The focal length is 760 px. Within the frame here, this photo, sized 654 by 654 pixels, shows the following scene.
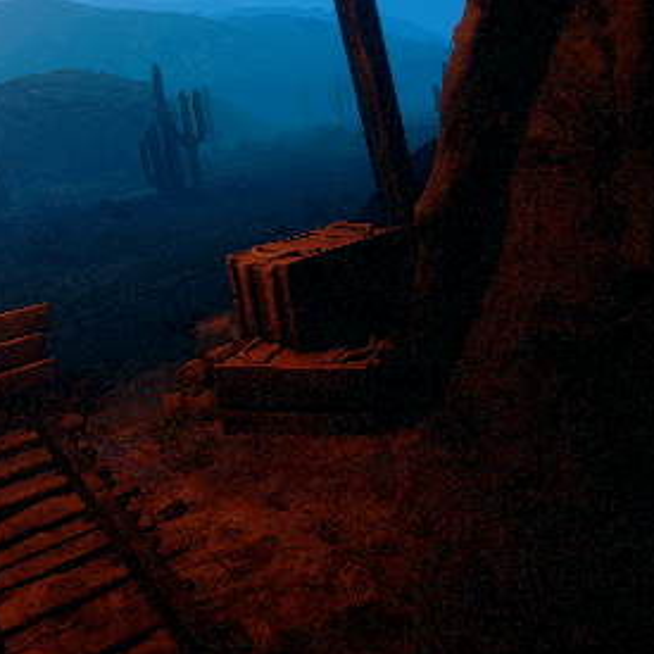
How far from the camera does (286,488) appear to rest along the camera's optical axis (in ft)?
14.4

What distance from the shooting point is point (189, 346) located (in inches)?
333

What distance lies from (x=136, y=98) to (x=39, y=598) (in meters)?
34.0

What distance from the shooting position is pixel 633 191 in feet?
10.2

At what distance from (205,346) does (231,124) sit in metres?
45.6

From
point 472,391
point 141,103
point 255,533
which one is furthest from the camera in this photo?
point 141,103

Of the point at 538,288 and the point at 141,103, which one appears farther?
the point at 141,103

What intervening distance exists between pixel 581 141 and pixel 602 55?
0.43 m

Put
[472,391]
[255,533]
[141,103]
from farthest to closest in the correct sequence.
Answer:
[141,103] → [472,391] → [255,533]

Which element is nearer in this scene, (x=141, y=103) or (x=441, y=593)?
(x=441, y=593)

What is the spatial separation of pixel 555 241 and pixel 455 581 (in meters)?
1.77

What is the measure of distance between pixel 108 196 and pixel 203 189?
346cm

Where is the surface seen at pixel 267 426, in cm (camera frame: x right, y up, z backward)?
(-37, -60, -502)

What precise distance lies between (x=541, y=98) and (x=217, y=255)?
31.3 feet

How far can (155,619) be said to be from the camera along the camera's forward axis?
3483mm

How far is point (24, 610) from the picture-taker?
3.68m

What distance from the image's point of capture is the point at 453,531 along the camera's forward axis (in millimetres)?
3777

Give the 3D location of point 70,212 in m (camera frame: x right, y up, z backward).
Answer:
(-7.17, 3.33, -21.55)

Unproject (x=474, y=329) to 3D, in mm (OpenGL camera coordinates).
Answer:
(950, 10, -4848)

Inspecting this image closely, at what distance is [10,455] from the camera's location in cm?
541

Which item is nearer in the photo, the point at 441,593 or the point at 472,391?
the point at 441,593

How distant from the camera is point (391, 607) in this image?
11.0 feet

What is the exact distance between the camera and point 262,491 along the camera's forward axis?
4413mm
